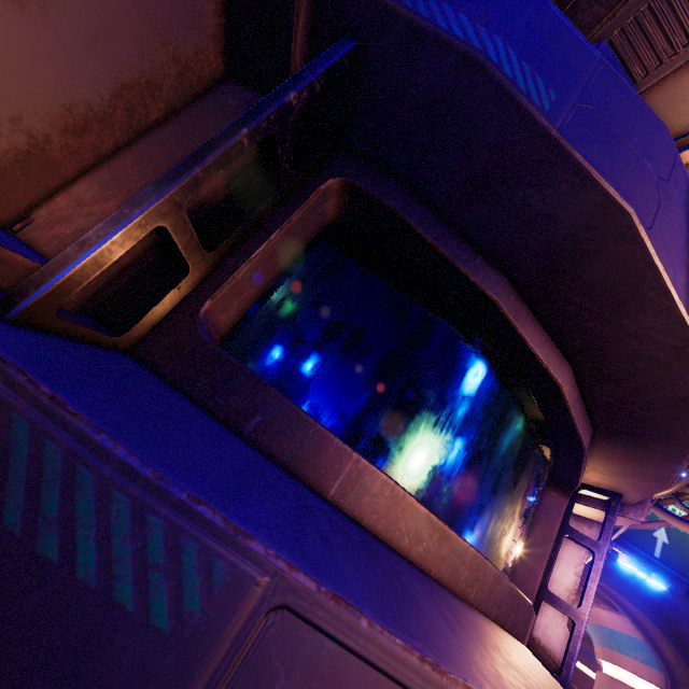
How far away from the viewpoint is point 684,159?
84.3 inches

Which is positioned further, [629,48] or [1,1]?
[629,48]

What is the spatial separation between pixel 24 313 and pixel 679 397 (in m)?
2.89

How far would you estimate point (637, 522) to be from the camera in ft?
10.5

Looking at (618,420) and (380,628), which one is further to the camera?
(618,420)

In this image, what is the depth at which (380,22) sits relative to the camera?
1352 millimetres

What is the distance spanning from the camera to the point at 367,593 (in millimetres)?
839

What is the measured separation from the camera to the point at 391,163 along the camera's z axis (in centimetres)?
168

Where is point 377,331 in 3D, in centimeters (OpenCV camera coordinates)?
(17, -7, 174)

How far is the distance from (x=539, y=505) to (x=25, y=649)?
3409 millimetres

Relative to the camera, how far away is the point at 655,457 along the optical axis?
2.40 m

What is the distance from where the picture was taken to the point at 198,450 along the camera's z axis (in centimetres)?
88

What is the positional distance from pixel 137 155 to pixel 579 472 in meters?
3.41

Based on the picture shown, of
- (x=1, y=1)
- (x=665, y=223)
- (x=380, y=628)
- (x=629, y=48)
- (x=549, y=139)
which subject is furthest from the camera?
(x=629, y=48)

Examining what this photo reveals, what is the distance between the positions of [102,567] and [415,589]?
3.00 ft

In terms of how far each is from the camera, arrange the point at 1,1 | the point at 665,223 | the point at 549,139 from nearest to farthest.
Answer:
the point at 1,1 < the point at 549,139 < the point at 665,223

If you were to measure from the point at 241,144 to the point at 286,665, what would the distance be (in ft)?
4.66

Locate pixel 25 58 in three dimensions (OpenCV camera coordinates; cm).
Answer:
(-98, -88, 106)

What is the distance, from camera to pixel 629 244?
146 centimetres

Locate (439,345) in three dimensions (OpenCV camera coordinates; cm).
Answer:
(51, 0, 183)

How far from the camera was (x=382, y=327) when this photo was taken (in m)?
1.75

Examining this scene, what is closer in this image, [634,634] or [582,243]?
[582,243]

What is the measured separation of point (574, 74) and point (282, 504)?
2.01 metres
